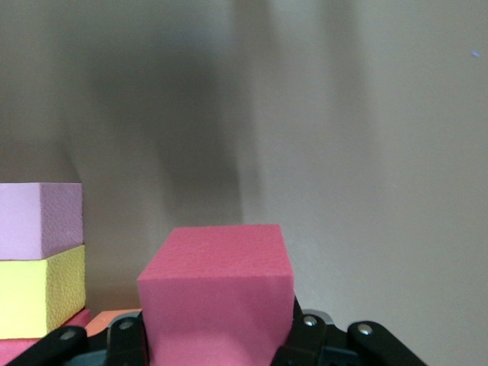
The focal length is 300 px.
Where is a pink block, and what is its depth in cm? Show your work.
Position in the image: (217, 295)
Edge pixels: (139, 295), (293, 295)
Size in pixels = 293 - 139 = 154 px
Real size ≈ 5.6 cm
Distance = focal length * real size / size in pixels = 300 * 5.6 / 154 = 10.9 cm
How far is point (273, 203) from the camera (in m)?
0.29
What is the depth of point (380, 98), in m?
0.29
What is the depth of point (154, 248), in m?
0.28
